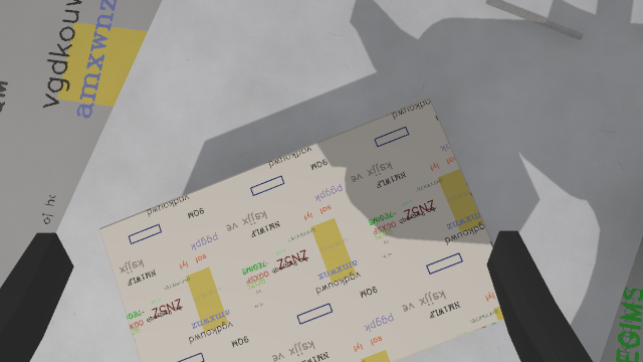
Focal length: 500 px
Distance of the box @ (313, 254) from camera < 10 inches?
Yep
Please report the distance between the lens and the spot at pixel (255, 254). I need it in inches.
~8.6 inches
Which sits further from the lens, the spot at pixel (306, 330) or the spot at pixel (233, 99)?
The spot at pixel (233, 99)
